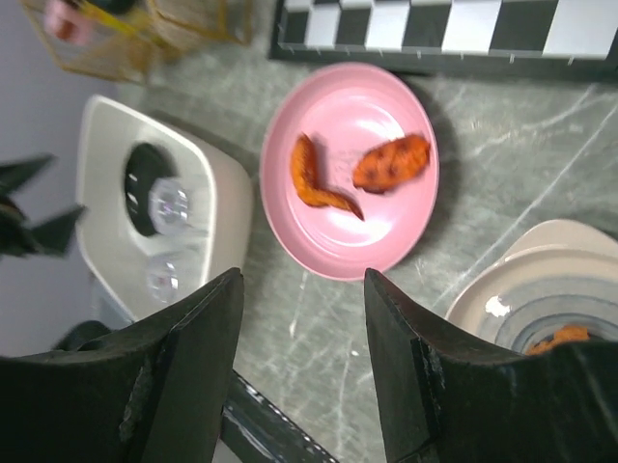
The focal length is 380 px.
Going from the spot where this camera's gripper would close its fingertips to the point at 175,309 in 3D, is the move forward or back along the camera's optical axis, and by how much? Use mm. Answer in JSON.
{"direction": "back", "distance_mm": 50}

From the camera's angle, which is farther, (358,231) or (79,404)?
(358,231)

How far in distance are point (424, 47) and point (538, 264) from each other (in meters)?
0.187

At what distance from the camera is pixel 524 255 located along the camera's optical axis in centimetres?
26.3

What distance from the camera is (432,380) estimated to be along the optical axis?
62 millimetres

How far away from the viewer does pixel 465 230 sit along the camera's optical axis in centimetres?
31.2

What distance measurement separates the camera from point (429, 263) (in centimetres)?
33.5

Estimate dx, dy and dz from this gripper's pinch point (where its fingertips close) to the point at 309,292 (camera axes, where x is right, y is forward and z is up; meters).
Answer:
(-0.002, 0.277, -0.053)

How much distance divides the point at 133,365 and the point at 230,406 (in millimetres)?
537

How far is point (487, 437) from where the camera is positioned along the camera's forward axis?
48mm

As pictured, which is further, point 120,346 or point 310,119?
point 310,119

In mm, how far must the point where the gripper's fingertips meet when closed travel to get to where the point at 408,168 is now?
198

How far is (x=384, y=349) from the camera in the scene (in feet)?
0.329

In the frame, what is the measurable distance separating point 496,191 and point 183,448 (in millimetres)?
282

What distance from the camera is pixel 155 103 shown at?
1.963 ft

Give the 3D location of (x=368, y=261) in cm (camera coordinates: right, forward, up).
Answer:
(5.0, 36.6, -3.1)

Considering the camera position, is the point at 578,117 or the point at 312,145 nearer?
the point at 578,117

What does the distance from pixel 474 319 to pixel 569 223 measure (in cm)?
10.3

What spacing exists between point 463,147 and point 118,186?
22.79 inches

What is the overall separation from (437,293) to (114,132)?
55.5cm

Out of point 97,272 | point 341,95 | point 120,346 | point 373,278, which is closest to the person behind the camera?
point 120,346

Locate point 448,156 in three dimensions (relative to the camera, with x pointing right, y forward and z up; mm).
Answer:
(110, 316, 61)

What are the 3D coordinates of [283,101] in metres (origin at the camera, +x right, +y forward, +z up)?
(-0.037, 0.426, 0.144)

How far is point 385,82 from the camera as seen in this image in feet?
1.050

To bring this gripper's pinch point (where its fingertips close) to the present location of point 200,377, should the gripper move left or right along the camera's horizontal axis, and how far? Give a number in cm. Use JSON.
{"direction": "left", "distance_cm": 2.4}

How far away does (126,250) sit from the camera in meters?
0.665

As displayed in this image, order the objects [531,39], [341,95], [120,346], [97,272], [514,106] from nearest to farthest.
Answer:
[120,346], [531,39], [514,106], [341,95], [97,272]
